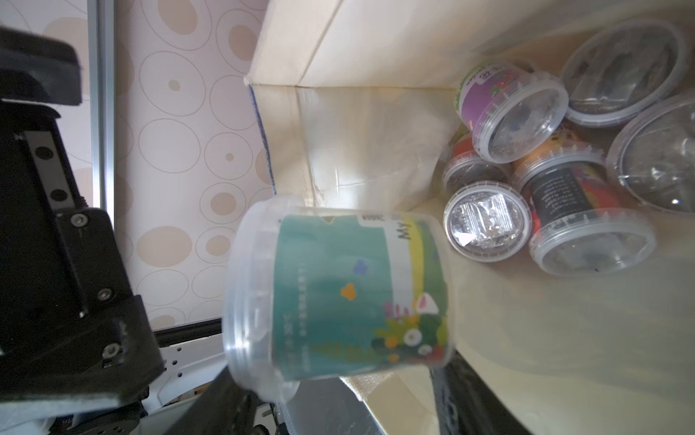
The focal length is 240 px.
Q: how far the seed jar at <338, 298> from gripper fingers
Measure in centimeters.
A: 4.1 cm
